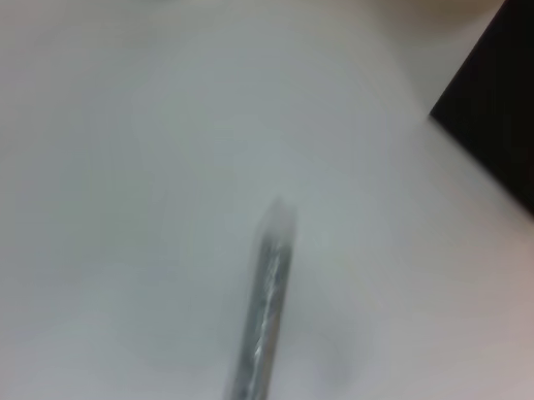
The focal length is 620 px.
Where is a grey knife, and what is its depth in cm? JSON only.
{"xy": [260, 343], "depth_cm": 26.3}
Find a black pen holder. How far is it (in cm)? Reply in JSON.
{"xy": [503, 118], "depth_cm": 25.2}
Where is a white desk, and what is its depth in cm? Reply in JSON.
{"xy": [50, 241], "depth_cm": 28.5}
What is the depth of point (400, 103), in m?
0.30
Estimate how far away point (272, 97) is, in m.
0.31
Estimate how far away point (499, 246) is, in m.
0.28
